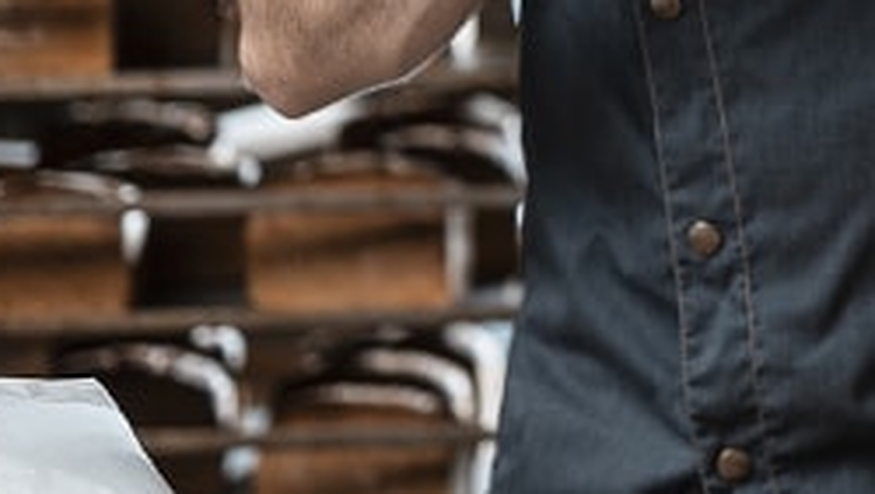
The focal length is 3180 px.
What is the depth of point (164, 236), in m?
3.707
